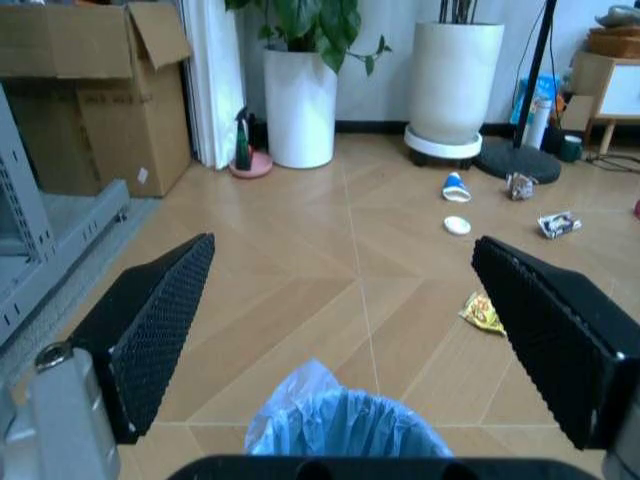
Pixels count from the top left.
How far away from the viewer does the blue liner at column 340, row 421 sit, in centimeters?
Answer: 40.6 cm
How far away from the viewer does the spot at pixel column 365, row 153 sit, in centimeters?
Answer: 176.8 cm
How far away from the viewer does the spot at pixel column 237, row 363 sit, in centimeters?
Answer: 74.4 cm
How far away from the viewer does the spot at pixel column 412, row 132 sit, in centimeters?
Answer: 166.2 cm
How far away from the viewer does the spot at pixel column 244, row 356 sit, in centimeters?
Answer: 75.8 cm
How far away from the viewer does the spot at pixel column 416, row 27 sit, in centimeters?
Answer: 150.9 cm
